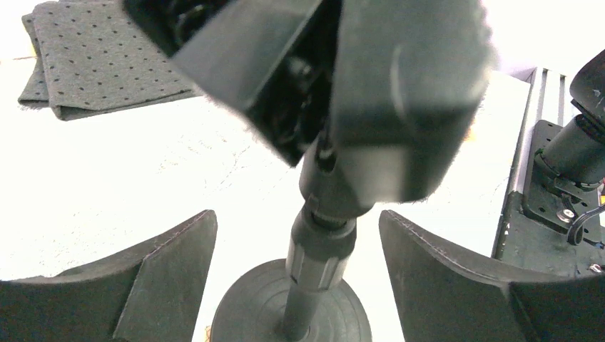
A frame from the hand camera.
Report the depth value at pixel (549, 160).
13.8 inches
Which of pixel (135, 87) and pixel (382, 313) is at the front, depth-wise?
Pixel (382, 313)
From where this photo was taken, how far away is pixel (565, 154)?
13.1 inches
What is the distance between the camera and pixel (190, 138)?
13.1 inches
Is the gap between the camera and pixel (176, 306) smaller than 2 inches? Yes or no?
No
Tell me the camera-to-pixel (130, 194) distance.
10.8 inches
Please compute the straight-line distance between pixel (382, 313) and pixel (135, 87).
14.1 inches
